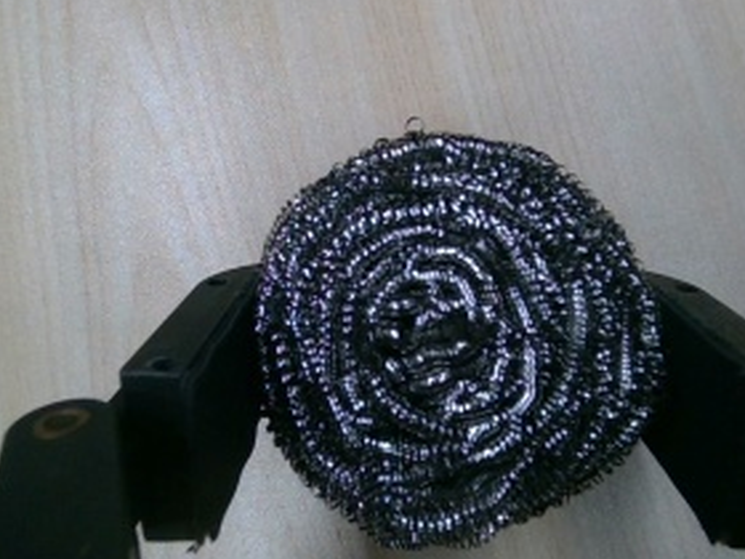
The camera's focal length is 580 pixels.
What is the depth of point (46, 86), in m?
0.12
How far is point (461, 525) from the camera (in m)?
0.07
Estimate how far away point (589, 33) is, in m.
0.12
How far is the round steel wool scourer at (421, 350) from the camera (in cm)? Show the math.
Real size ≈ 4.9 cm
Opposite edges: (276, 436), (622, 232)
Size in pixels = √((622 − 276)² + (436 − 232)²) = 402 px
Distance = focal length × real size ÷ size in pixels = 580 × 4.9 ÷ 402 = 7.1 cm
